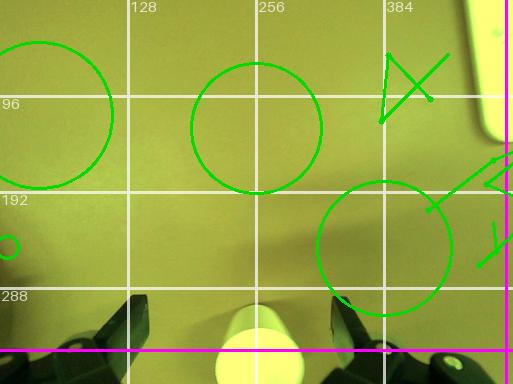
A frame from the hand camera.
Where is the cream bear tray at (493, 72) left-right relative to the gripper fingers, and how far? The left/right displacement of the cream bear tray at (493, 72) relative to the tool tip is 11.5 inches to the right.
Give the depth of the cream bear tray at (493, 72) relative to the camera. The distance from the camera to the cream bear tray at (493, 72) comes out to 14.6 inches.
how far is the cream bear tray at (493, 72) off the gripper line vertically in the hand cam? Seen from the wrist camera, the cream bear tray at (493, 72) sits off the gripper axis vertically, at 7.5 inches up.
